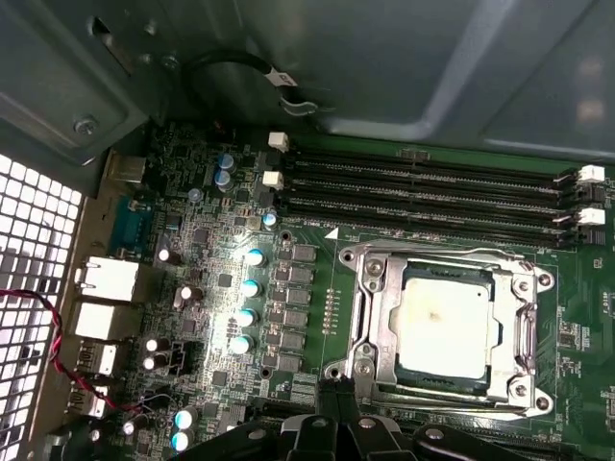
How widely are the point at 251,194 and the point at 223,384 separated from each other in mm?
94

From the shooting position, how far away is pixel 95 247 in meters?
0.172

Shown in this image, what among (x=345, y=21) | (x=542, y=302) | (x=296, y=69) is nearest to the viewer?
(x=345, y=21)

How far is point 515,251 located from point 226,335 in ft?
0.478

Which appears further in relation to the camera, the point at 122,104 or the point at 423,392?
the point at 423,392

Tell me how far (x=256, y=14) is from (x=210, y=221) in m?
0.099

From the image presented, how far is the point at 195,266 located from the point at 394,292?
0.098 metres

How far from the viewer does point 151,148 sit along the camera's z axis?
0.202m

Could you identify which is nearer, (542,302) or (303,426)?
(303,426)

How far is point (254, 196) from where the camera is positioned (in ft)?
0.636

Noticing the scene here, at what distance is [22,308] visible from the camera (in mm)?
136

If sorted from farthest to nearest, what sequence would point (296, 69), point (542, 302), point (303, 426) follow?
point (542, 302) > point (296, 69) > point (303, 426)

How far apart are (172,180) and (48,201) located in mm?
66

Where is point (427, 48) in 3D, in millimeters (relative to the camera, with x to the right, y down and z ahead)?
(44, -68, 136)

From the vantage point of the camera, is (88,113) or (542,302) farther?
(542,302)

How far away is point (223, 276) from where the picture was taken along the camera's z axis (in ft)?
0.619

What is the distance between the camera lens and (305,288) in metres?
0.183

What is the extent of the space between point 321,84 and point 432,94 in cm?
4.8

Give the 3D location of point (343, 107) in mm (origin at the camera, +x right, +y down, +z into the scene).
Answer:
(18, -62, 183)

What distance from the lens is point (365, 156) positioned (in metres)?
0.196

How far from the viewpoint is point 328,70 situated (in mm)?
156

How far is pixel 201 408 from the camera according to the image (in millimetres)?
178

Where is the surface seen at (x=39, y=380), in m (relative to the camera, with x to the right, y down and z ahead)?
(-0.105, 0.057, 0.149)
